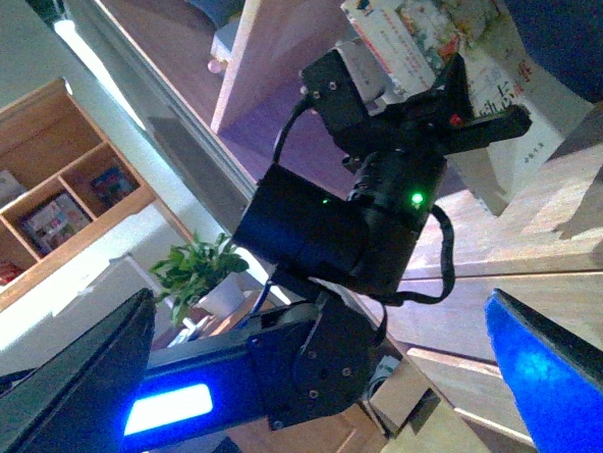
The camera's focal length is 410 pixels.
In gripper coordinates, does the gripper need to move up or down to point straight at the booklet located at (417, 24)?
Shift up.
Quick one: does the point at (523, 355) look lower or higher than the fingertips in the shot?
In the shot, the point at (523, 355) appears lower than the fingertips.
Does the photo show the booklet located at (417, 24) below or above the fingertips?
In the photo, the booklet located at (417, 24) is above the fingertips.
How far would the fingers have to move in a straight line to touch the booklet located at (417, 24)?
Estimated at 11.4 inches.
